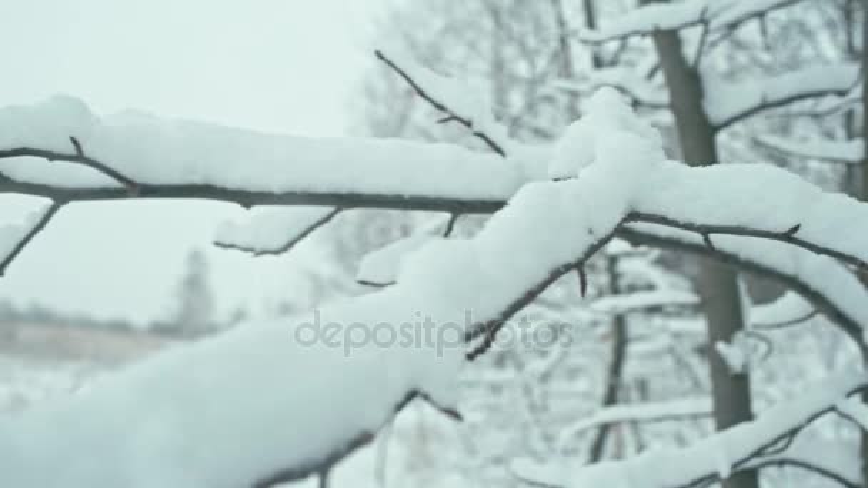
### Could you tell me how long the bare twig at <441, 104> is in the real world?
120 mm

